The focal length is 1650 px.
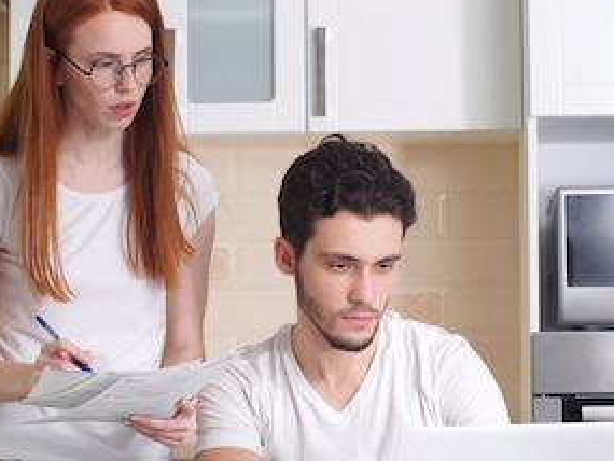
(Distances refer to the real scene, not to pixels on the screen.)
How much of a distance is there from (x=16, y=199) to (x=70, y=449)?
37 centimetres

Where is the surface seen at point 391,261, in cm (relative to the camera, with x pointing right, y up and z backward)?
(11, -4, -226)

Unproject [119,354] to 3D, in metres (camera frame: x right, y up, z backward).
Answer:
(-0.27, -0.18, -2.41)

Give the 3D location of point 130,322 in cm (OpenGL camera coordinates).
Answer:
(-26, -13, -242)

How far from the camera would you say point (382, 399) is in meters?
2.25

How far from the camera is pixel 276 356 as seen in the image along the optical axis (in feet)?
7.59

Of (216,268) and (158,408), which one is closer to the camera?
(158,408)

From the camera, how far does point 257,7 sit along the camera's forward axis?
351 centimetres

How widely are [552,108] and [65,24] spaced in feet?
4.22

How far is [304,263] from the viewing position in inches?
89.7

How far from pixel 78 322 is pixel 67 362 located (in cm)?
25

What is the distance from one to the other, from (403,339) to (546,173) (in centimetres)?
150

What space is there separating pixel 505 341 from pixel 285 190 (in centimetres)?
153

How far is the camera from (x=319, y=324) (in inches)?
88.7

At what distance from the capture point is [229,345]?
3.79 m

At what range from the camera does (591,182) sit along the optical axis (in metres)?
3.73

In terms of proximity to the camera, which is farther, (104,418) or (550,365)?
(550,365)

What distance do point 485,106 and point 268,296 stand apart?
704 millimetres

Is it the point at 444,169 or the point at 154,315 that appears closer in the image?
the point at 154,315

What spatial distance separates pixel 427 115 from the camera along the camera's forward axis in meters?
3.46

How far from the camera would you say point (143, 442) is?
7.86ft
